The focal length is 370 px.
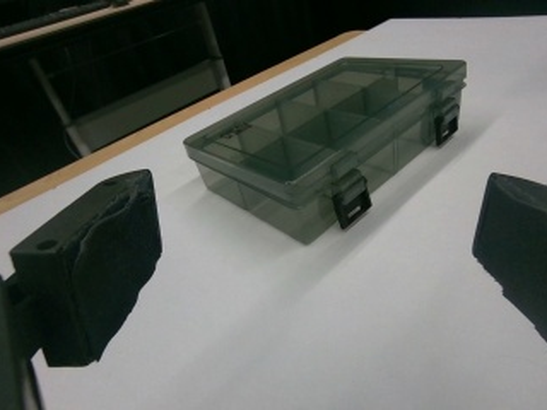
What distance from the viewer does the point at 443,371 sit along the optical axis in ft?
0.504

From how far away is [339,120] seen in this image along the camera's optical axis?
0.946 ft

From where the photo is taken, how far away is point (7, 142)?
146.2cm

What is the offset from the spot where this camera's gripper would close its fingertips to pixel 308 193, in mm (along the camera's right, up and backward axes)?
(5, 13, -102)

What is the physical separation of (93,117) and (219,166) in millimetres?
1555

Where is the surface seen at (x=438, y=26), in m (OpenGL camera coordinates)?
(0.264, 0.286, -0.576)

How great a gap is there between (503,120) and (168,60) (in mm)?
1820

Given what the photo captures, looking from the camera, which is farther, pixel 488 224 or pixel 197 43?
pixel 197 43

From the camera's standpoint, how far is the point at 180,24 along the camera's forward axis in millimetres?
1806

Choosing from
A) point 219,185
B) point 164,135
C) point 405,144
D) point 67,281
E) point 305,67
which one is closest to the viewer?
point 67,281

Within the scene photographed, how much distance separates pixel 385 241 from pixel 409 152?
8.9 cm

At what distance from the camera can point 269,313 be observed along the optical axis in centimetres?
20.1

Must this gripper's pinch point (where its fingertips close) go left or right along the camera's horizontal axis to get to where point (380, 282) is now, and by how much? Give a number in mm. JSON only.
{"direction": "right", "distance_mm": 43}

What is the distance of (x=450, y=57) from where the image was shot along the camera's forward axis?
451 mm

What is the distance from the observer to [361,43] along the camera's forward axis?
22.87 inches

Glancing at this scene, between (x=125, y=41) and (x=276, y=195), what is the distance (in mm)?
1816

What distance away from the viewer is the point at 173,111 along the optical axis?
6.050 feet

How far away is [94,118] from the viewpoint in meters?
1.600

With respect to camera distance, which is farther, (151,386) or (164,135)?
(164,135)

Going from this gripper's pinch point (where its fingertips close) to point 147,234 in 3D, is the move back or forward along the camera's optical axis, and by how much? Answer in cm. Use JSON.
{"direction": "back", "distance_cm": 2.1}

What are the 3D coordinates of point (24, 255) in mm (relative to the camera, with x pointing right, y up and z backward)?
(-42, -9, -64)

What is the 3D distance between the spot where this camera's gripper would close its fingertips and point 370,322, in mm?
93

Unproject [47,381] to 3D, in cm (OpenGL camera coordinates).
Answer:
(-11.8, -9.3, -19.7)

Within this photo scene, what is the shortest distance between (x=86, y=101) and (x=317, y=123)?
172.2 cm

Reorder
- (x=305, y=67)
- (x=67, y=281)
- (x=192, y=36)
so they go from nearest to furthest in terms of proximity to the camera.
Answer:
(x=67, y=281), (x=305, y=67), (x=192, y=36)

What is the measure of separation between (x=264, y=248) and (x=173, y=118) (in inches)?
14.34

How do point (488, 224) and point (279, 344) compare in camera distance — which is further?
point (279, 344)
